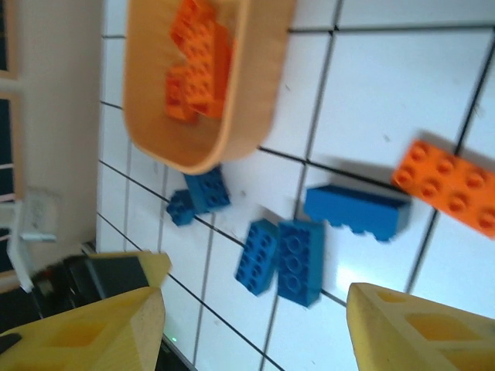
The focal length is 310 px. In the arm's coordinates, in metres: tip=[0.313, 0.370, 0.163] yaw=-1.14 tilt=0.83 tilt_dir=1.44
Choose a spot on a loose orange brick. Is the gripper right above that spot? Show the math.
Loose orange brick: pixel (452, 185)
Going straight down, the gripper lands at: (391, 234)
Error right in the picture ≈ 0.028 m
Error up in the picture ≈ 0.029 m
Picture right, in the arm's axes = (cos(yaw), sin(yaw)) = (cos(-1.14), sin(-1.14)) = (0.418, -0.909)
Picture up, in the arm's axes = (-sin(yaw), cos(yaw)) = (0.909, 0.418)
Move = error right · picture right + error up · picture up = 0.028 · (0.418, -0.909) + 0.029 · (0.909, 0.418) = (0.038, -0.013) m
Goal = tip + move = (0.313, 0.370) + (0.038, -0.013) = (0.351, 0.357) m
Distance to move = √(0.038² + (-0.013)²) = 0.040 m
Lined up (within 0.02 m)? 0.040 ≥ 0.02, so no
